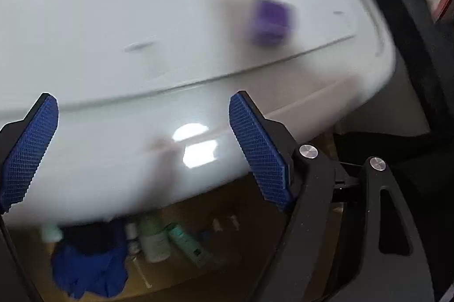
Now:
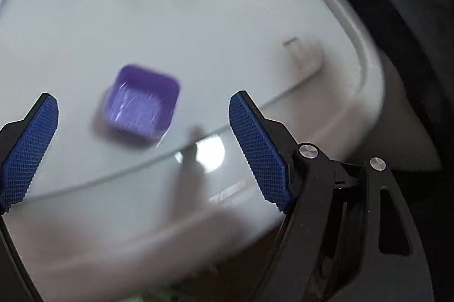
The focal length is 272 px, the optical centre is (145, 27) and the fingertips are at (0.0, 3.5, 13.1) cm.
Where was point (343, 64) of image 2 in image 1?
[367, 37]
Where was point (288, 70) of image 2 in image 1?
[335, 30]
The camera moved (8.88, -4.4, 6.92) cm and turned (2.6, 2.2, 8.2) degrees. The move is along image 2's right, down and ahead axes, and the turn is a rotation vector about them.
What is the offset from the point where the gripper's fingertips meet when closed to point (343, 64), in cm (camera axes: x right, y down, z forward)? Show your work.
Same point in image 1: (367, 37)
Lens distortion: too large to triangulate
Estimated depth ≈ 17.7 cm
Right of the camera ≈ 16.2 cm
Down from the camera ≈ 3.0 cm
Offset = (right, down, depth) − fingertips = (16.2, 3.0, 17.7) − (0.0, 3.5, 13.1) = (16.2, -0.5, 4.6) cm
Would the fingertips close on that exact spot? no
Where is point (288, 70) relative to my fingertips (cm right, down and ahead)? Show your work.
Same point in image 1: (335, 30)
Lens distortion: too large to triangulate
Estimated depth ≈ 16.7 cm
Right of the camera ≈ 9.8 cm
Down from the camera ≈ 3.0 cm
Offset = (right, down, depth) − fingertips = (9.8, 3.0, 16.7) − (0.0, 3.5, 13.1) = (9.8, -0.5, 3.6) cm
Would the fingertips close on that exact spot? no
